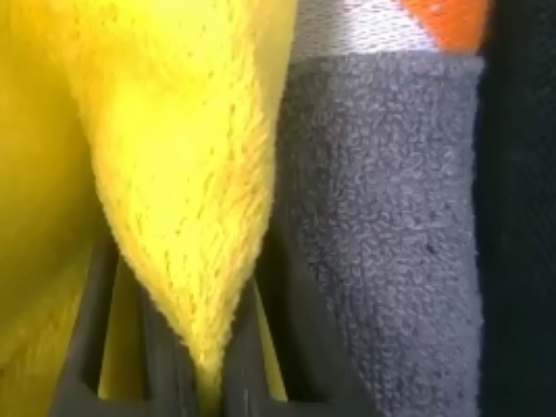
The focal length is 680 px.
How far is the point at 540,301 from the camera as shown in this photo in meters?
0.159

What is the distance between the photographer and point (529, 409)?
16.0cm

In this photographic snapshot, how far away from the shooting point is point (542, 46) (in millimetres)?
157

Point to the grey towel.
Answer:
(384, 211)

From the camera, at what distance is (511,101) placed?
0.514 ft
